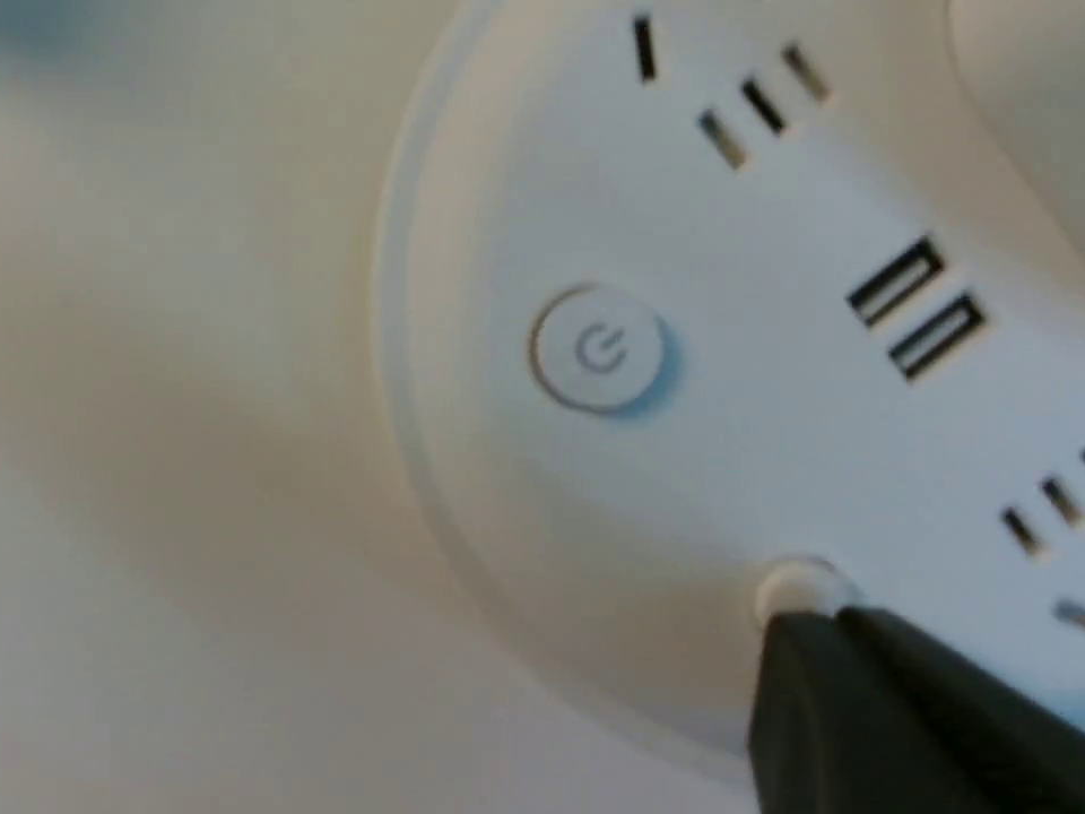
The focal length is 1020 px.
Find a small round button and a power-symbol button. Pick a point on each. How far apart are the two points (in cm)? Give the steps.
Small round button: pixel (797, 586), depth ≈ 13.6 cm
Power-symbol button: pixel (600, 347), depth ≈ 13.4 cm
Offset in the image plane ≈ 4.1 cm
Depth offset = 13.6 - 13.4 = 0.2 cm
Total distance = sqrt(offset in the image plane^2 + depth offset^2) = sqrt(4.1^2 + 0.2^2) = 4.1 cm
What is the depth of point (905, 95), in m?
0.132
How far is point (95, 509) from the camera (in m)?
0.158
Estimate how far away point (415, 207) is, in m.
0.139
